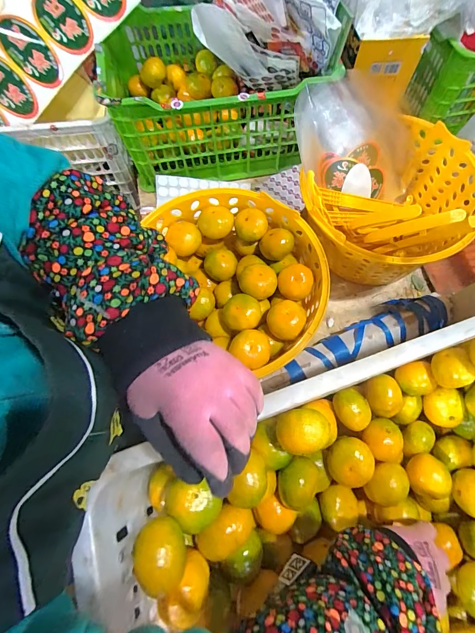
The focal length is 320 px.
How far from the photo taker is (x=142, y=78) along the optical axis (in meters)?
0.77

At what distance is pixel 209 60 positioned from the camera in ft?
2.41

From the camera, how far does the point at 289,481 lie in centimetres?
43.8

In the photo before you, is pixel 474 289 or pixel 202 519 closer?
pixel 202 519

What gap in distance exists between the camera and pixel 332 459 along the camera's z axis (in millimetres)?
474

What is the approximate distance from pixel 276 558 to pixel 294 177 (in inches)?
29.16

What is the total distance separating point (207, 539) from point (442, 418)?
1.250 ft

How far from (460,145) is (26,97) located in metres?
0.93

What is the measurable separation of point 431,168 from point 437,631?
73.4 centimetres

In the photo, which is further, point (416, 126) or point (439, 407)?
point (416, 126)

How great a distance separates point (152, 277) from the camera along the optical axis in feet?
0.90

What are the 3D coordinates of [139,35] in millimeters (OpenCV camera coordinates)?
(-229, -677, 723)

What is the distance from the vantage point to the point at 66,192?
299 millimetres

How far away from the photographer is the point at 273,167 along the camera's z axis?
2.606ft

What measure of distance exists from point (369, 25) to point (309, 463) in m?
0.81

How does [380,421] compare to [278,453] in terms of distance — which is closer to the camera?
[278,453]

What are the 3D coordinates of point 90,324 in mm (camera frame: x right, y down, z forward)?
(-112, 3, 268)

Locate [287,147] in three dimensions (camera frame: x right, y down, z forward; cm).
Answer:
(13.1, -42.8, 74.6)

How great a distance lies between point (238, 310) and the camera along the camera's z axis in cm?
51.9

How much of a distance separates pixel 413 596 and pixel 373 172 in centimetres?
70.8

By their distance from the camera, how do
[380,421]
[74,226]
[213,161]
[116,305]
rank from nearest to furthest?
1. [116,305]
2. [74,226]
3. [380,421]
4. [213,161]

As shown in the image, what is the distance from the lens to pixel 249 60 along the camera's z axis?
61.9 centimetres

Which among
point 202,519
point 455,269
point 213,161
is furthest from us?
point 213,161
